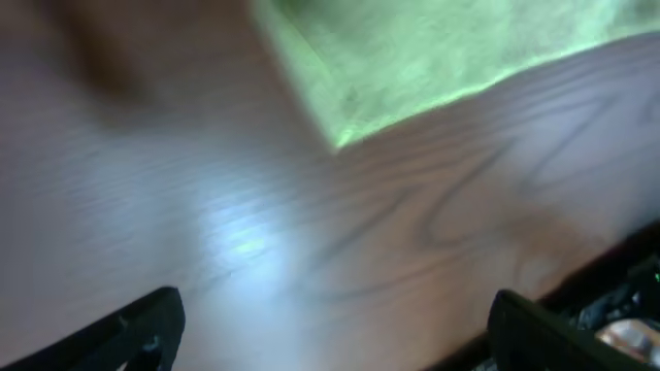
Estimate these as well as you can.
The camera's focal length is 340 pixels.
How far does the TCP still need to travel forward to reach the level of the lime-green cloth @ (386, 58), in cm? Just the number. 11.3
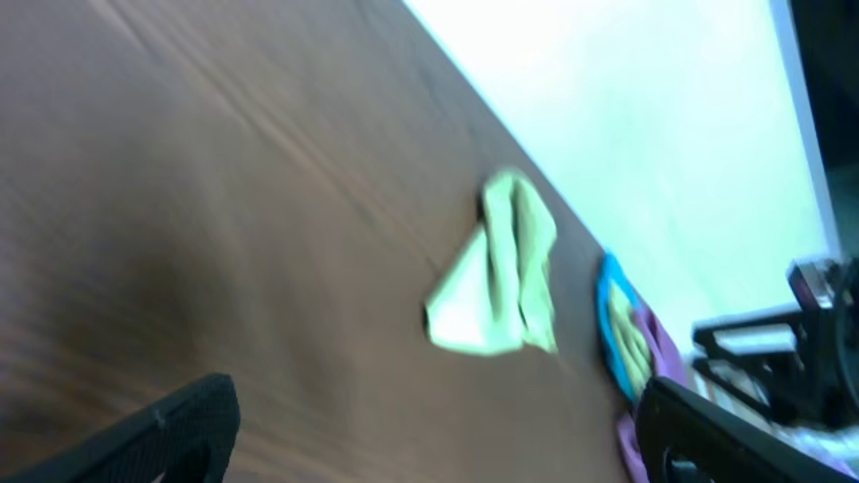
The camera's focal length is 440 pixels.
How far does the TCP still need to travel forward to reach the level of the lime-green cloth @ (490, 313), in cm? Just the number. 27.9
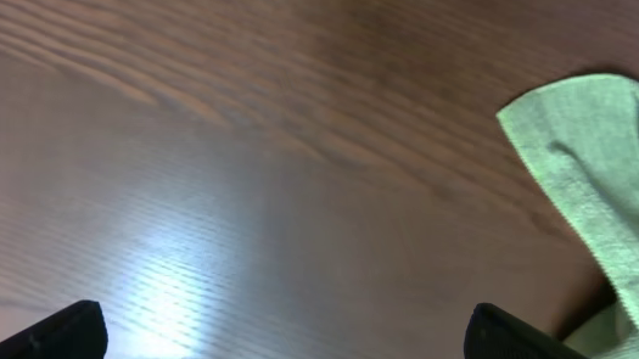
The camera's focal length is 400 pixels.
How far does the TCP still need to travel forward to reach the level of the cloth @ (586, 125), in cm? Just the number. 21.8
